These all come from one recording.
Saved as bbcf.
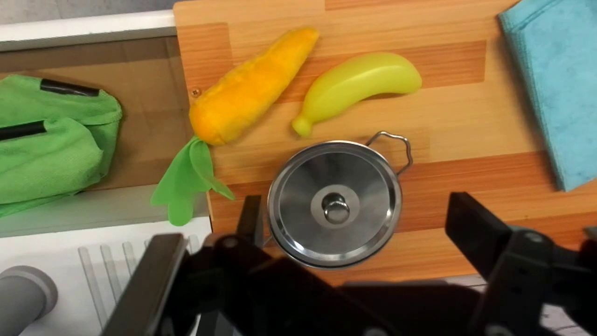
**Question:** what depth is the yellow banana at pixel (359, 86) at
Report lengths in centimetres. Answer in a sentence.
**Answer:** The yellow banana at pixel (359, 86) lies at roughly 23.7 cm from the camera.

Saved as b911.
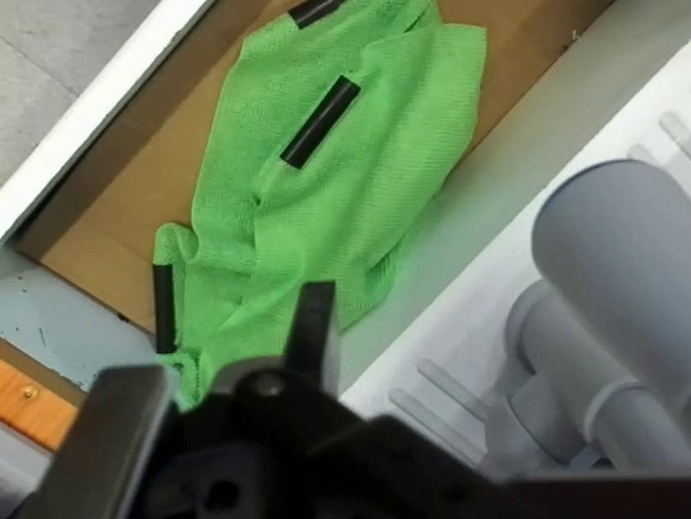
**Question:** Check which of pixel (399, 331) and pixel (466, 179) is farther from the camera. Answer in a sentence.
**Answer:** Between pixel (399, 331) and pixel (466, 179), the greater distance from the camera belongs to pixel (466, 179).

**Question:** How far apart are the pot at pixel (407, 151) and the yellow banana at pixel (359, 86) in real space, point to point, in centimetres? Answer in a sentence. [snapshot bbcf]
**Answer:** The vector from the pot at pixel (407, 151) to the yellow banana at pixel (359, 86) has a length of 7.0 cm.

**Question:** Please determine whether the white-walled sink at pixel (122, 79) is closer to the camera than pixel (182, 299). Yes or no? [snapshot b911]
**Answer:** Yes.

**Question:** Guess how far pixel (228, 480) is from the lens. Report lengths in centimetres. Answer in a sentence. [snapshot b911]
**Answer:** The depth of pixel (228, 480) is 10.5 cm.

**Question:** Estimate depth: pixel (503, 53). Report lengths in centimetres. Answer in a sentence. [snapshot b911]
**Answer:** From where the picture was taken, pixel (503, 53) is about 37.7 cm away.

